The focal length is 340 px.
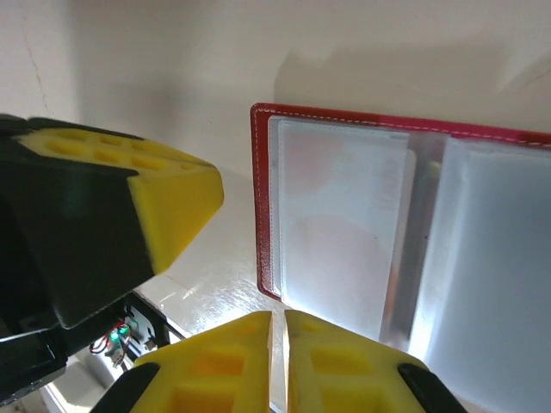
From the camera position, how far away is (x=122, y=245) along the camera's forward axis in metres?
0.104

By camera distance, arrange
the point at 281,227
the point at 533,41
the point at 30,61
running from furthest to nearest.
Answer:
the point at 30,61 > the point at 281,227 > the point at 533,41

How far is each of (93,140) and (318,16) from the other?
0.094 meters

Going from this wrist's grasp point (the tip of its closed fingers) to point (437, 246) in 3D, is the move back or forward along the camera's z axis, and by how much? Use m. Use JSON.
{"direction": "forward", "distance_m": 0.018}

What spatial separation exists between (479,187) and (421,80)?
3.8cm

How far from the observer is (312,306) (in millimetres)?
163

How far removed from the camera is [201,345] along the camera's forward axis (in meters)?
0.071

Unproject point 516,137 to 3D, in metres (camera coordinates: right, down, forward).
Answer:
(0.068, -0.019, 0.094)

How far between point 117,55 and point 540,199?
23.5 cm

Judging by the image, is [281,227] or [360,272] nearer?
[360,272]

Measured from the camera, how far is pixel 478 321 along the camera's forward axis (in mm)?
111

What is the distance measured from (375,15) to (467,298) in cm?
9.8

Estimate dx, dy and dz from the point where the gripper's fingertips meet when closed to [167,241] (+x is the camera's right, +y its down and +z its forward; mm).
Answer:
(-36, -22, 16)

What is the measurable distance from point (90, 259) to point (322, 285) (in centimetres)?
9.5

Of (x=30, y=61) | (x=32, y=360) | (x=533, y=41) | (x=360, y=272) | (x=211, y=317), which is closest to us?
(x=533, y=41)

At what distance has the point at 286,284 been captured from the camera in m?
0.172

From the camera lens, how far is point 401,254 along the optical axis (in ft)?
0.400

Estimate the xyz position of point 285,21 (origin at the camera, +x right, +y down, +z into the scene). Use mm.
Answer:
(5, -72, 131)

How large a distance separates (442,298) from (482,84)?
70 mm

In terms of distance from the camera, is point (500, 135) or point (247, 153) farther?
point (247, 153)

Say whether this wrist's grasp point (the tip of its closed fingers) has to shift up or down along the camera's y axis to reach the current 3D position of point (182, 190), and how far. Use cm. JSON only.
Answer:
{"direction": "up", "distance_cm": 3.9}

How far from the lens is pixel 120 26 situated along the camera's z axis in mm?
204

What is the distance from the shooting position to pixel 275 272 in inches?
6.93

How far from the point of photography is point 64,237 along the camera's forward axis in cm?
9.7

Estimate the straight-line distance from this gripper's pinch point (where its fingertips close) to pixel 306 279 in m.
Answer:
0.067

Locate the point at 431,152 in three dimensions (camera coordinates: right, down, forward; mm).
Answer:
(50, -17, 106)

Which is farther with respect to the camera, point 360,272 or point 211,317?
point 211,317
